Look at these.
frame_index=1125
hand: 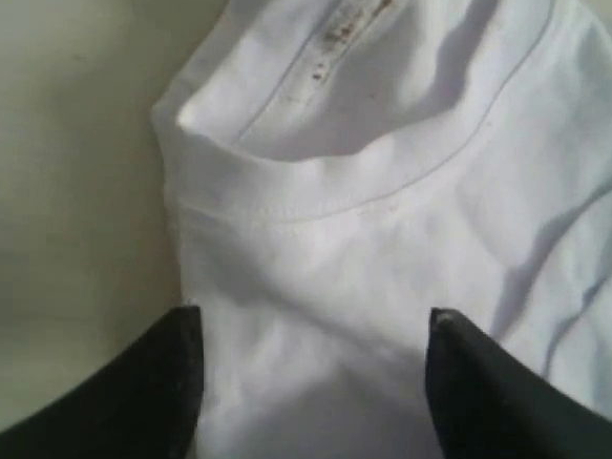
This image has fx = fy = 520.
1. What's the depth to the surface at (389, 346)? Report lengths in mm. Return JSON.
{"result_mm": 170}
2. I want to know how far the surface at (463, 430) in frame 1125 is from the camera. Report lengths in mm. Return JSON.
{"result_mm": 98}
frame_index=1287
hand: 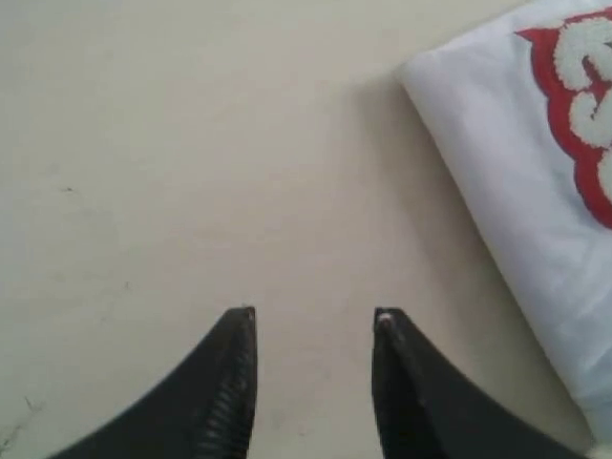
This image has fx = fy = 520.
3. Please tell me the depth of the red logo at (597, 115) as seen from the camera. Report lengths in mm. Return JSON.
{"result_mm": 282}
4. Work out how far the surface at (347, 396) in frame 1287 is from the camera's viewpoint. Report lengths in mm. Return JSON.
{"result_mm": 269}
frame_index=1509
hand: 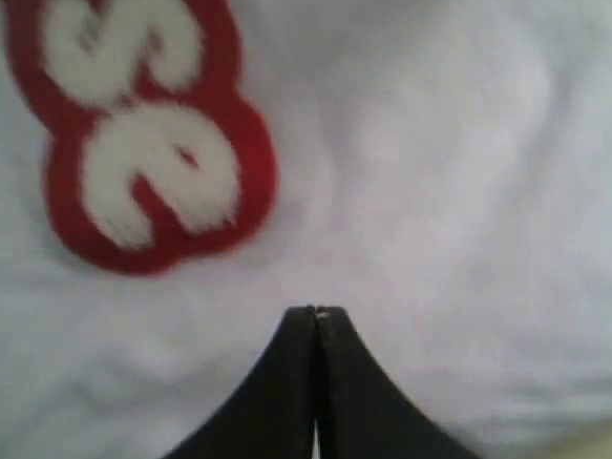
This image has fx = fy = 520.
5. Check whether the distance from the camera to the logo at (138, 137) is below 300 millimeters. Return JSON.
{"result": true}
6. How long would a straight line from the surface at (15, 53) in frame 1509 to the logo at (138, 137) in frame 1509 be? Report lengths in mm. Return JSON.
{"result_mm": 43}
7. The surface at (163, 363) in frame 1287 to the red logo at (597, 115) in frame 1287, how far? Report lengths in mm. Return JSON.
{"result_mm": 265}
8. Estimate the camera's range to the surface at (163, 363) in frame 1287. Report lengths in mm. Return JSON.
{"result_mm": 262}
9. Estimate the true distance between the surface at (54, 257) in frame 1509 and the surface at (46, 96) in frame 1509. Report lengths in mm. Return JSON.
{"result_mm": 46}
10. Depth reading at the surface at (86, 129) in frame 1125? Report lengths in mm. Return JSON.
{"result_mm": 136}
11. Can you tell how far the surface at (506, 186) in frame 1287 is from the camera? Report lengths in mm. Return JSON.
{"result_mm": 275}
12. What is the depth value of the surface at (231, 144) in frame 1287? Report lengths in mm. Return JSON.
{"result_mm": 286}
